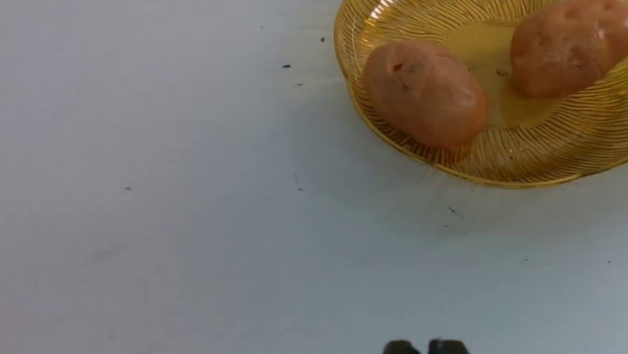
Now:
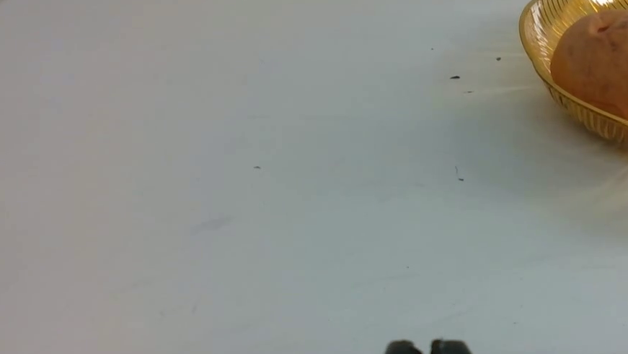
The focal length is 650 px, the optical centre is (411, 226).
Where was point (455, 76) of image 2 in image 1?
[287, 65]
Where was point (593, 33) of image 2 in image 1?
[390, 72]
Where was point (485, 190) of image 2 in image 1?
[318, 198]
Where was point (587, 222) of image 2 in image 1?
[394, 224]
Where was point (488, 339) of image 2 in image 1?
[326, 336]
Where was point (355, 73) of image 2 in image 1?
[196, 64]
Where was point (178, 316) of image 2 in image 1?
[100, 345]
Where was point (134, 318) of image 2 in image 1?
[66, 351]
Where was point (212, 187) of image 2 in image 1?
[94, 215]
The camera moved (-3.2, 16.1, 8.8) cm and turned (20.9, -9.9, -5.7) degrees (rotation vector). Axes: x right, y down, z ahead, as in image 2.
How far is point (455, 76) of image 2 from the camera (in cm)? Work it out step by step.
Match in image 1: (287, 65)
Lens distortion: small
Corrected for the turn = (287, 65) rotated by (-20.9, 9.9, 5.7) degrees = (408, 301)
Parallax in y = 301 - 76 = 225 px
Pixels from centre = 301 - 226 = 75 px
Depth = (focal length * move down - pixels from centre * move ahead) / parallax = (650 * 16.1 - 75 * 8.8) / 225 = (10465 - 660) / 225 = 9805 / 225 = 43.6 cm
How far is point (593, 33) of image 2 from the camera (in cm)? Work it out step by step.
Match in image 1: (390, 72)
Lens distortion: small
Corrected for the turn = (390, 72) rotated by (-20.9, 9.9, 5.7) degrees = (507, 317)
Parallax in y = 317 - 33 = 284 px
Pixels from centre = 317 - 226 = 91 px
Depth = (focal length * move down - pixels from centre * move ahead) / parallax = (650 * 16.1 - 91 * 8.8) / 284 = (10465 - 800.8) / 284 = 9664.2 / 284 = 34.0 cm
